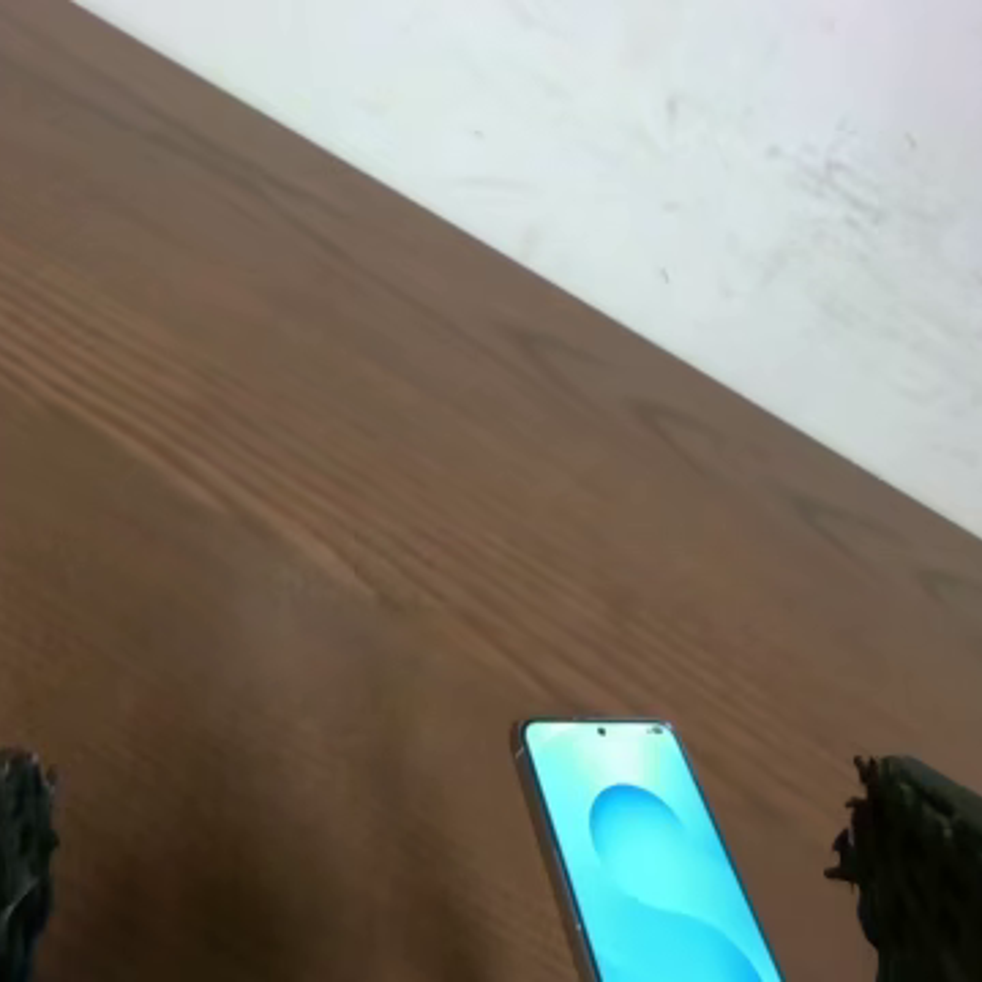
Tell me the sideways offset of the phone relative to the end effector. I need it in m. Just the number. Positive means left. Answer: -0.063
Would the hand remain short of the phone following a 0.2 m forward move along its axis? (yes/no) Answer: no
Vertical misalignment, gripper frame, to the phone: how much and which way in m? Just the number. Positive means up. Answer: -0.162
